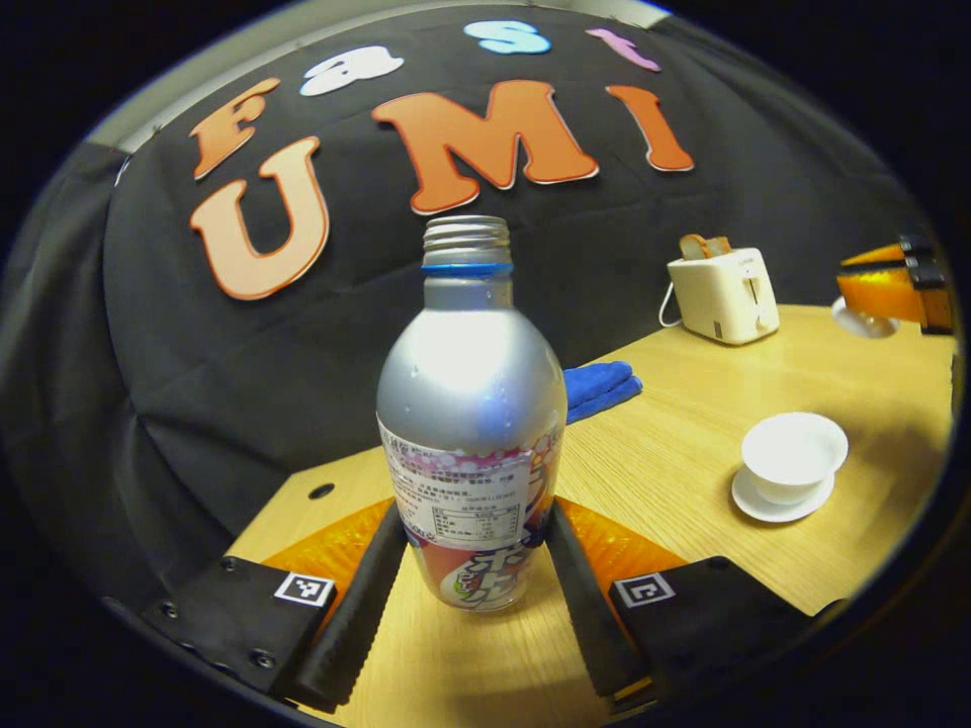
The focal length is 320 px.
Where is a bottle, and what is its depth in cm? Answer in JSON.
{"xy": [471, 402], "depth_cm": 8.3}
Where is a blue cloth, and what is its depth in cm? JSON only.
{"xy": [602, 385], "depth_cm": 42.8}
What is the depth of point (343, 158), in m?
0.425
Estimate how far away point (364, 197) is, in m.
0.458
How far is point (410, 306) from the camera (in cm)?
54.0
